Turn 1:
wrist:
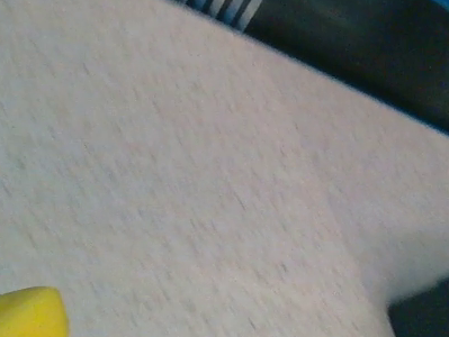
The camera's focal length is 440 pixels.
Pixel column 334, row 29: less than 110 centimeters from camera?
yes

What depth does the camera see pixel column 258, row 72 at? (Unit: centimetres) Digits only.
48.3

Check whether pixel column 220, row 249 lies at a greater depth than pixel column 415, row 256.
no

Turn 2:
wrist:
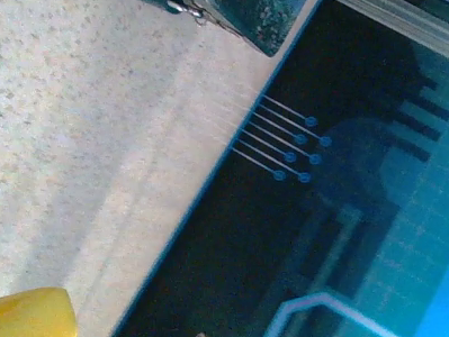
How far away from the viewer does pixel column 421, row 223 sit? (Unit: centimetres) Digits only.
70.5

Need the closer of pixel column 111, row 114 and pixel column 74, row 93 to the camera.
pixel column 74, row 93

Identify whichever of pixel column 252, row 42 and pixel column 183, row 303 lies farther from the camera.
pixel column 183, row 303

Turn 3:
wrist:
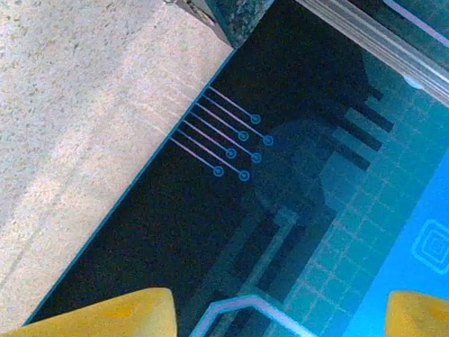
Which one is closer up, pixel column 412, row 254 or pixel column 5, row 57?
pixel column 5, row 57

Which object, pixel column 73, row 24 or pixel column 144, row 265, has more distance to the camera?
pixel column 144, row 265

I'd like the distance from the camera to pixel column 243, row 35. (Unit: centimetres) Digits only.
28.5

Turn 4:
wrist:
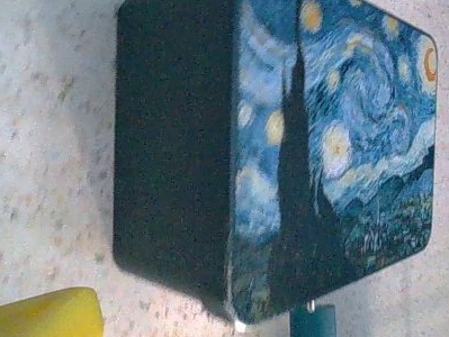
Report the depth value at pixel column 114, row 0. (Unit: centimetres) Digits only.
18.9

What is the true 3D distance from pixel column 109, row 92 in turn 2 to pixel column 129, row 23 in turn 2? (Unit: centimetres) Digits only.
4.9

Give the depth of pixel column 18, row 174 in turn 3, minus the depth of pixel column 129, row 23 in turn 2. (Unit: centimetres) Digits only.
4.3

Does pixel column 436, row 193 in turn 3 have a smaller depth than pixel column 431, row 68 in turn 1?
no

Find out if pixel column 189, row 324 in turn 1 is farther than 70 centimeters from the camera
no

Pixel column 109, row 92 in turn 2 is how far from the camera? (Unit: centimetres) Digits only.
29.8

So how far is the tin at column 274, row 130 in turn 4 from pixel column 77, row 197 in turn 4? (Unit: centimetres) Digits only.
8.7

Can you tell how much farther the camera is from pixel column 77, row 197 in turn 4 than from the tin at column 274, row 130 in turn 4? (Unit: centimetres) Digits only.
3.3

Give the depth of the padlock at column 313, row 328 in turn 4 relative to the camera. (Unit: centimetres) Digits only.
22.8

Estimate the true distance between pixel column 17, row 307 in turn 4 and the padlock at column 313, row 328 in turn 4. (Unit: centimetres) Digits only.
17.6

